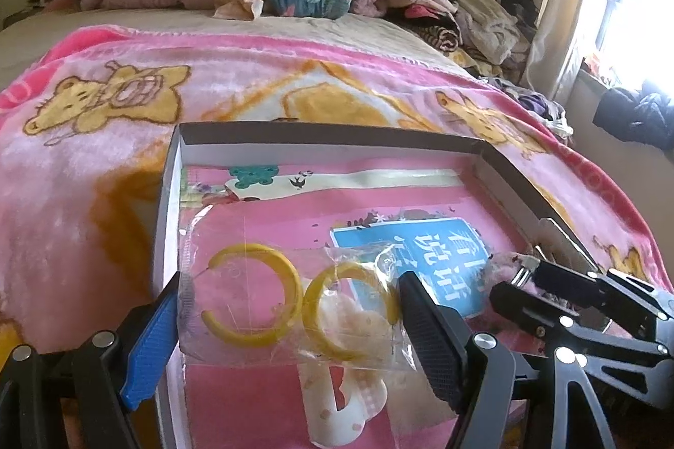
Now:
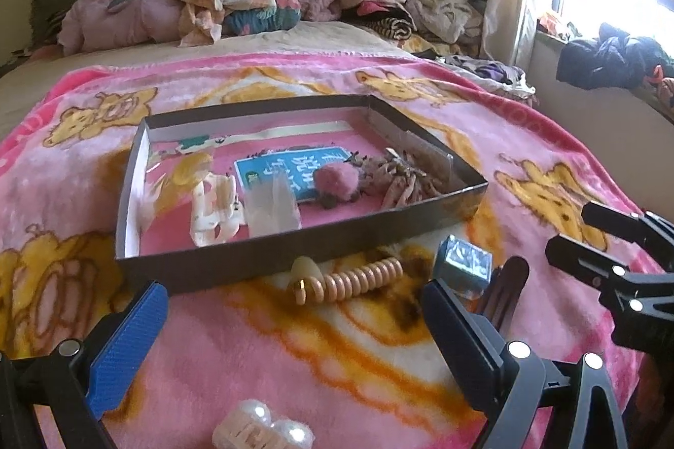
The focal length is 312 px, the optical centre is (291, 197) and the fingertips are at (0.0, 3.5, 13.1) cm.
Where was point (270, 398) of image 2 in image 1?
out of view
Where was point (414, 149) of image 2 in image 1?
[547, 241]
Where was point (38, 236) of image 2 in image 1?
out of view
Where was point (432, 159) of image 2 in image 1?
[571, 262]
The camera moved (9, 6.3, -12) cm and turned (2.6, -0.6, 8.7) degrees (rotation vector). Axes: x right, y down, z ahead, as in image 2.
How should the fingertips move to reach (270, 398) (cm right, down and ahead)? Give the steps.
Match in image 1: out of view, so can't triangulate
Estimated depth ~ 14.5 cm
Right of the camera ~ -1.2 cm
Down from the camera ~ 11.0 cm
From the fingertips = (right, down, depth) - fingertips = (-1.2, 11.0, 14.5) - (0.0, 3.5, 13.1) = (-1.2, 7.5, 1.4) cm
Is that point where the fingertips would close? no
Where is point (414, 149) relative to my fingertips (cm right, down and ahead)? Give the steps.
Match in image 1: (547, 241)
Lens distortion: too large to triangulate
Estimated depth ~ 29.9 cm
Right of the camera ~ 12.5 cm
Down from the camera ~ -4.9 cm
From the fingertips = (right, down, depth) - fingertips = (12.5, -4.9, 29.9) - (0.0, 3.5, 13.1) = (12.5, -8.4, 16.8) cm
Is that point where the fingertips would close? no
